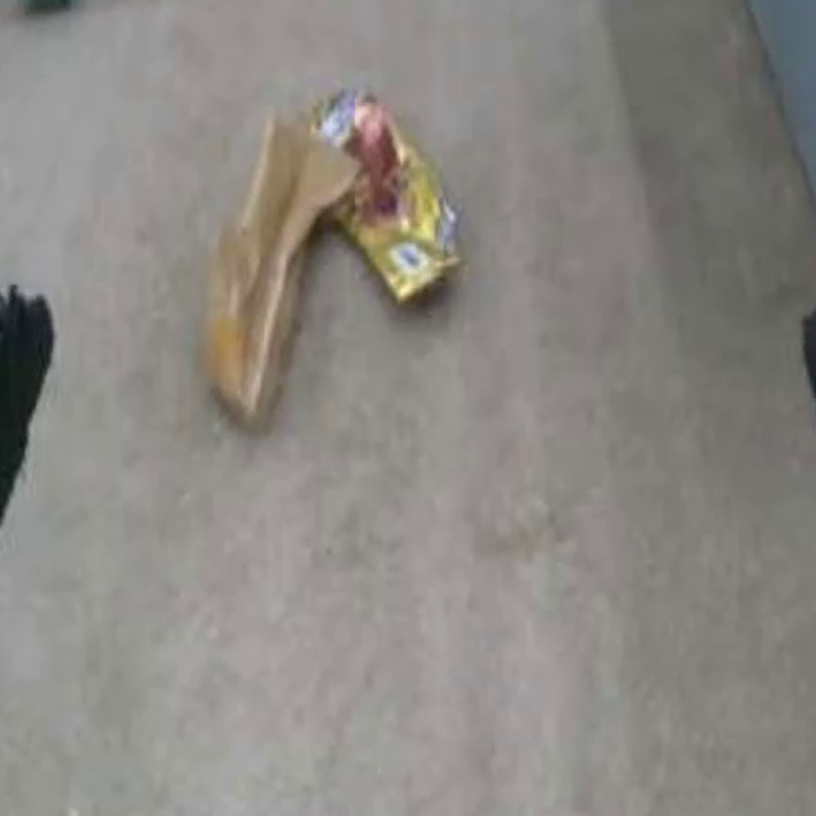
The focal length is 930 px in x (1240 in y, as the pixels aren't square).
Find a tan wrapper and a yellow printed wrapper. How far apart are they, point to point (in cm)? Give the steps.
Tan wrapper: pixel (300, 175), depth ≈ 65.4 cm
Yellow printed wrapper: pixel (395, 213), depth ≈ 66.3 cm
Gap across the image ≈ 7.0 cm
Depth gap = 66.3 − 65.4 = 0.9 cm
Total distance = √(gap across the image² + depth gap²) = √(7.0² + 0.9²) = 7.1 cm
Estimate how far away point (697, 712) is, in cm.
45.7
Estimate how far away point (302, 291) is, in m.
0.650
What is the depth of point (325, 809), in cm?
45.1
